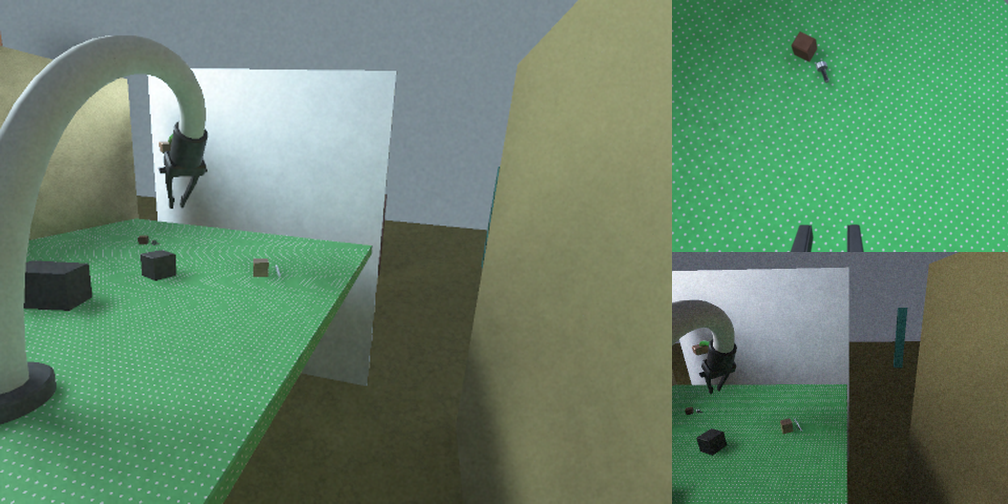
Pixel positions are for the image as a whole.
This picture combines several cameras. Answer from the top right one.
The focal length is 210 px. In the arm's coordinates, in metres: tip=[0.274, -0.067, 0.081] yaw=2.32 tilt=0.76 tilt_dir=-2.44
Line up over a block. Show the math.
Block: at (804, 46)
Where the gripper would land, going straight down: (833, 205)
Offset right in the picture ~ -0.039 m
Offset up in the picture ~ 0.187 m
Picture right, in the arm's axes = (cos(yaw), sin(yaw)) = (cos(2.32), sin(2.32)) = (-0.681, 0.732)
Picture up, in the arm's axes = (-sin(yaw), cos(yaw)) = (-0.732, -0.681)
Move = offset right * picture right + offset up * picture up = -0.039 * (-0.681, 0.732) + 0.187 * (-0.732, -0.681) = (-0.110, -0.156) m
Goal = tip + move = (0.274, -0.067) + (-0.110, -0.156) = (0.164, -0.223) m
Length of the move = sqrt((-0.110)**2 + (-0.156)**2) = 0.191 m
Already lined up (within 0.02 m)? 0.191 >= 0.02, so no
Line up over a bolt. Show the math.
Bolt: at (822, 70)
Where the gripper would land, going straight down: (833, 205)
Offset right in the picture ~ -0.017 m
Offset up in the picture ~ 0.165 m
Picture right, in the arm's axes = (cos(yaw), sin(yaw)) = (cos(2.32), sin(2.32)) = (-0.681, 0.732)
Picture up, in the arm's axes = (-sin(yaw), cos(yaw)) = (-0.732, -0.681)
Move = offset right * picture right + offset up * picture up = -0.017 * (-0.681, 0.732) + 0.165 * (-0.732, -0.681) = (-0.109, -0.125) m
Goal = tip + move = (0.274, -0.067) + (-0.109, -0.125) = (0.165, -0.192) m
Length of the move = sqrt((-0.109)**2 + (-0.125)**2) = 0.166 m
Already lined up (within 0.02 m)? 0.166 >= 0.02, so no
